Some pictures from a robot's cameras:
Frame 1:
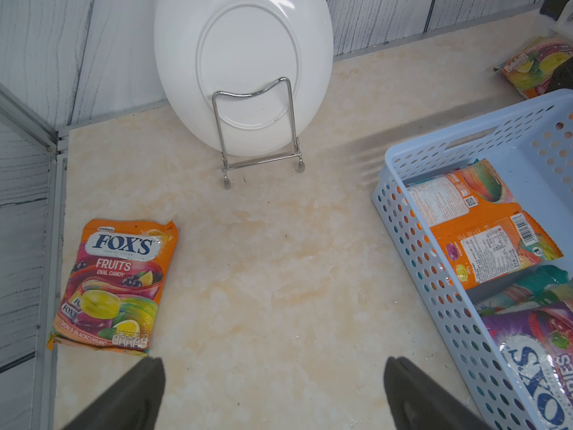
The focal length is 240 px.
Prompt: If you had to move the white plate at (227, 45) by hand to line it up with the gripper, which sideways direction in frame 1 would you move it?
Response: right

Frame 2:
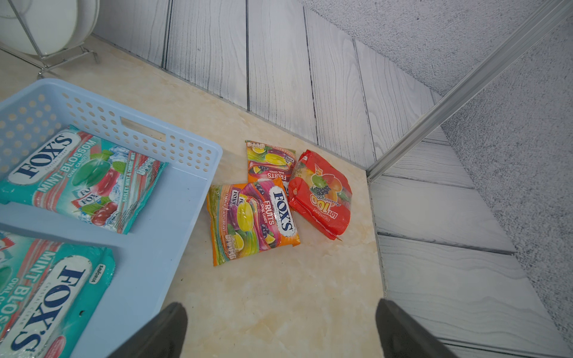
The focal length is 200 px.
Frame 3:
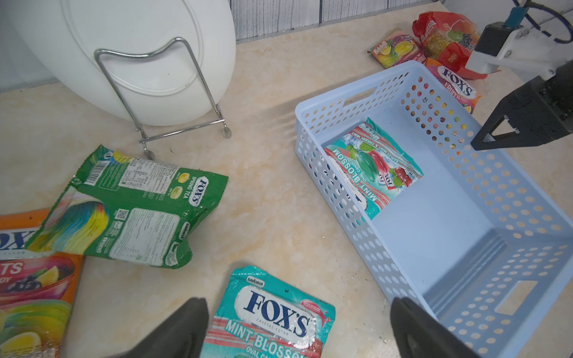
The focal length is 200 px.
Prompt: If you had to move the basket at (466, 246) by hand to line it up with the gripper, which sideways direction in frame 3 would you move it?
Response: left

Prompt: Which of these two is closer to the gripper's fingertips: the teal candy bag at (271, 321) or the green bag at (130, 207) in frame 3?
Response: teal candy bag

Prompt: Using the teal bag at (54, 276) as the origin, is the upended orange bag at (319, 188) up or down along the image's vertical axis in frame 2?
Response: up

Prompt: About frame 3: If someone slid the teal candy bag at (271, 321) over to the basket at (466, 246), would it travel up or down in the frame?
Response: up

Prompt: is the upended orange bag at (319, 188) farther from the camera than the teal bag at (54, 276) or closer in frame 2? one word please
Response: farther

